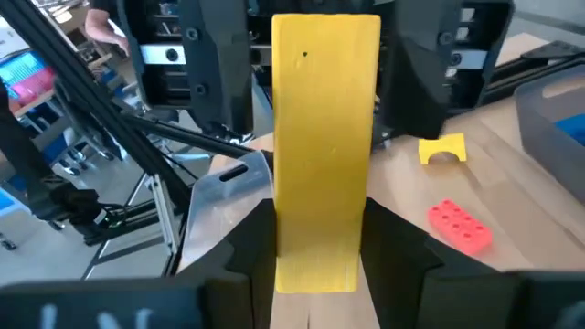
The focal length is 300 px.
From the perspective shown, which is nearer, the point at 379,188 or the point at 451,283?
the point at 451,283

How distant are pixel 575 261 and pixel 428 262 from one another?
0.33m

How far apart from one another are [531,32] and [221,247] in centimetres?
298.7

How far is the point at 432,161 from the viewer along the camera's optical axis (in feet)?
1.47

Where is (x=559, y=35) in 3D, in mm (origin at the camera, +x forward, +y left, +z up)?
(2037, -1871, 887)

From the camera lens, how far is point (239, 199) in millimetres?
553

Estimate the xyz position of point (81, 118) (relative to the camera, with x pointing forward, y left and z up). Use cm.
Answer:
(199.9, 144.0, 30.1)

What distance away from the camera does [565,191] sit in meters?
0.33

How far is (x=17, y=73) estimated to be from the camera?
2955 millimetres

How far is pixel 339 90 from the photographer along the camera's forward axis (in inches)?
3.42

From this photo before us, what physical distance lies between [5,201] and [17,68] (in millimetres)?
1378

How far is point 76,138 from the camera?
319.1cm

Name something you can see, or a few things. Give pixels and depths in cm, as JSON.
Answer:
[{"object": "yellow arch block", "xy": [442, 149], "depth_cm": 42.7}, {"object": "red block", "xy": [461, 227], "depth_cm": 32.9}]

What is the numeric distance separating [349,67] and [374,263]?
0.190 ft

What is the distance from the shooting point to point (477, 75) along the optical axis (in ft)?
0.52

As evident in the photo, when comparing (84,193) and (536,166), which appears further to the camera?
(84,193)

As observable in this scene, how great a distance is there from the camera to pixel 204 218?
53.9 cm

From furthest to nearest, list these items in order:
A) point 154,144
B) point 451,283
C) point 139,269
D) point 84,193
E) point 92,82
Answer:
point 139,269 > point 84,193 > point 154,144 > point 92,82 > point 451,283
